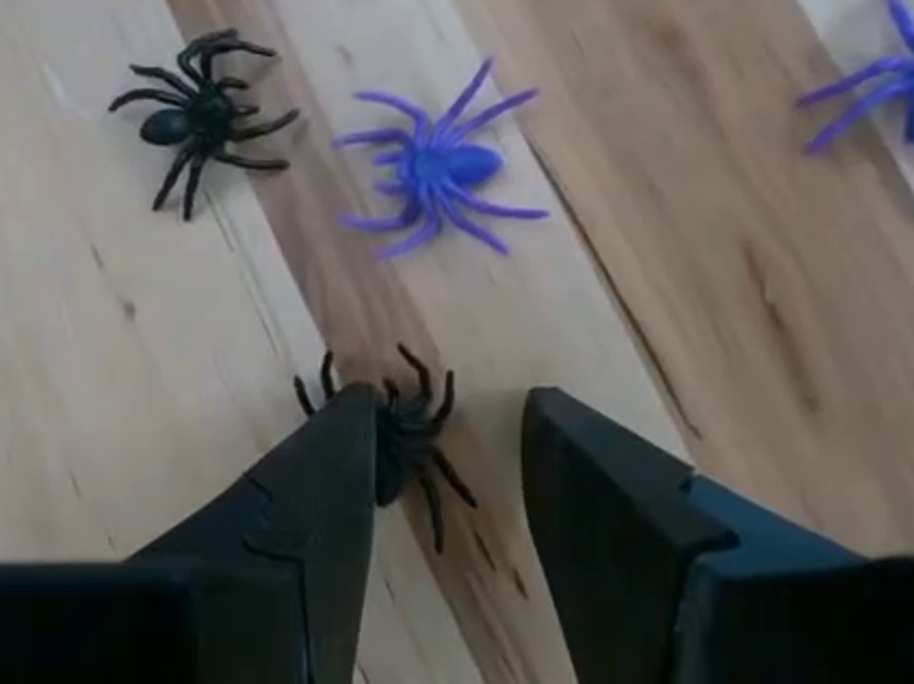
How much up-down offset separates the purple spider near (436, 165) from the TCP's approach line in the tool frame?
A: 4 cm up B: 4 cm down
A: 4 cm up
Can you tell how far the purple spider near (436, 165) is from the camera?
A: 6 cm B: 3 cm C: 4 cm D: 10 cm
D: 10 cm
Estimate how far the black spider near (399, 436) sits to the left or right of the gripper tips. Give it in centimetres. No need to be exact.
1 cm to the left.
